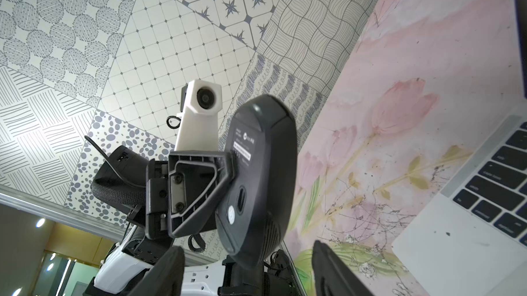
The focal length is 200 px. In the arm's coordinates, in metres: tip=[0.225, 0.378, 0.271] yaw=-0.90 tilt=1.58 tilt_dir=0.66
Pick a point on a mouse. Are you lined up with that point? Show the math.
Mouse: pixel (259, 169)
Spot straight below the gripper: below the picture
Gap right in the picture ≈ 0.033 m
Gap up in the picture ≈ 0.019 m
Picture right, in the arm's axes = (cos(yaw), sin(yaw)) = (cos(-0.90), sin(-0.90)) = (0.622, -0.783)
Picture up, in the arm's axes = (-sin(yaw), cos(yaw)) = (0.783, 0.622)
Move = gap right * picture right + gap up * picture up = 0.033 * (0.622, -0.783) + 0.019 * (0.783, 0.622) = (0.035, -0.014) m
New position = tip + move = (0.225, 0.378) + (0.035, -0.014) = (0.260, 0.364) m
Distance to move = sqrt(0.035^2 + (-0.014)^2) = 0.038 m
Lined up (within 0.02 m)? 0.038 >= 0.02, so no
